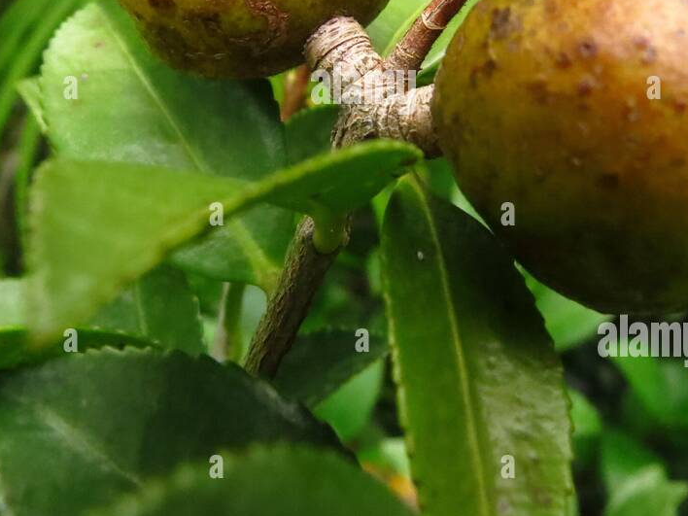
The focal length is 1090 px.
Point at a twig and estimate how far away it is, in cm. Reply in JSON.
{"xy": [289, 302], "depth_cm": 14.2}
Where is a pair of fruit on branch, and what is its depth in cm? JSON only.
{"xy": [531, 86], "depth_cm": 11.8}
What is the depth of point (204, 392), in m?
0.130
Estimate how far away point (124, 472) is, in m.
0.128
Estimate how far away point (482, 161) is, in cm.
12.1
